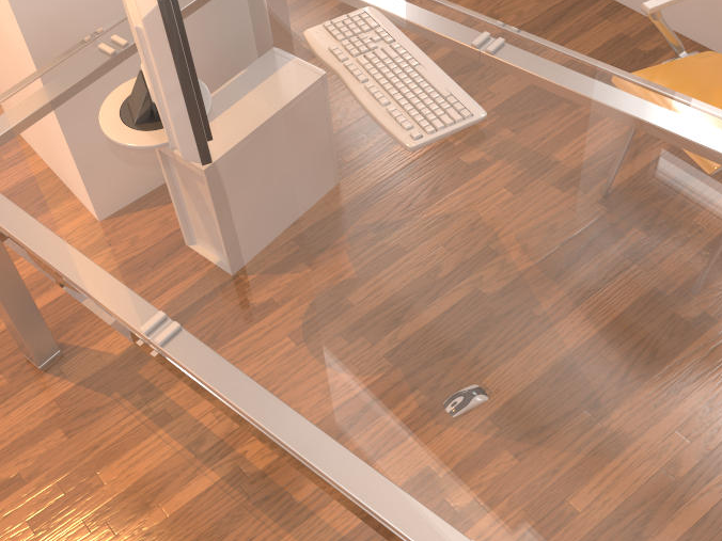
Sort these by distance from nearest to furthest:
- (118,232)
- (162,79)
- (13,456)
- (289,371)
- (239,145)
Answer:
(289,371), (162,79), (118,232), (239,145), (13,456)

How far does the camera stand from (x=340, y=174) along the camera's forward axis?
186 centimetres

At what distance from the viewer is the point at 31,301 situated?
238 cm

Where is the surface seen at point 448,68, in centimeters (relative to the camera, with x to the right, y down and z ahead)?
(18, -43, 205)

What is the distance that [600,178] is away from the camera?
1803 millimetres

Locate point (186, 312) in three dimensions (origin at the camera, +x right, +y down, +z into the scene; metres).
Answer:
(-0.31, 0.07, 1.66)

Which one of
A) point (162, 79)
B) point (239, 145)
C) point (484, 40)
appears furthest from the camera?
point (484, 40)

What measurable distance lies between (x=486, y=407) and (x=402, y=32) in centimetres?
98

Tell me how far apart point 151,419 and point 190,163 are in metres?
0.80

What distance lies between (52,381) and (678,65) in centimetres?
182

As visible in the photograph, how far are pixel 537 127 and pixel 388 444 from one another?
2.53ft

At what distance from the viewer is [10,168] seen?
1947mm

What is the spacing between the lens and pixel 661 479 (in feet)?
4.60

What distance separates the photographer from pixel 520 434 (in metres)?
1.46

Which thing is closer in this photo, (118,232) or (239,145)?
(118,232)

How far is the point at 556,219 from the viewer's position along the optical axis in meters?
1.74

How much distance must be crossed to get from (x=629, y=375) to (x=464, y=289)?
309mm

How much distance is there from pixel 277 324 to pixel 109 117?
0.69 m

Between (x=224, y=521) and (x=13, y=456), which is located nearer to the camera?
(x=224, y=521)

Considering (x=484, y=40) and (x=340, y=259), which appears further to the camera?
(x=484, y=40)

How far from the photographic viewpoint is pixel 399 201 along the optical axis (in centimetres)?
180

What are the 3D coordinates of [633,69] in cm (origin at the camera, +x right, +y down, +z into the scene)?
(89, -65, 315)

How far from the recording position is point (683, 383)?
1504 millimetres
